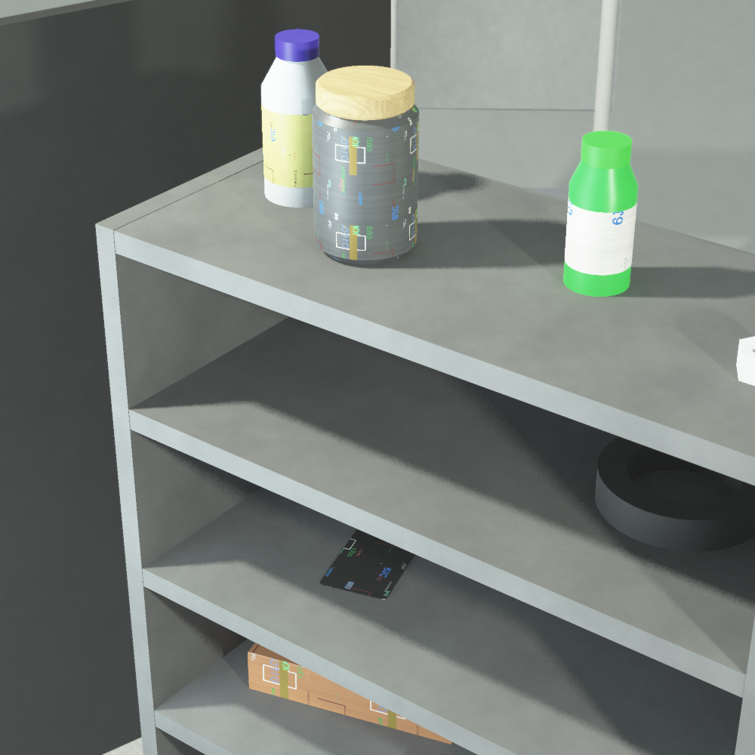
Question: What's the z-distance of the spot at (402, 574) from the camera?
Answer: 1253 mm.

Question: How far does the spot at (454, 411) lie from the point of view of this shot?
Answer: 1187 mm.

Question: How far back from the lens is the card @ (368, 566)?
Answer: 1260 mm.

Question: How far away does the bottle @ (291, 118) sit from the point where this was shot?
Answer: 1121 mm.

Question: Determine whether the jar @ (365, 164) is located at a distance greater than 2000 mm from the camera. (Y/N)
Answer: N.

Question: How far does the camera sit from the spot at (490, 460)?
Answer: 1131 mm.

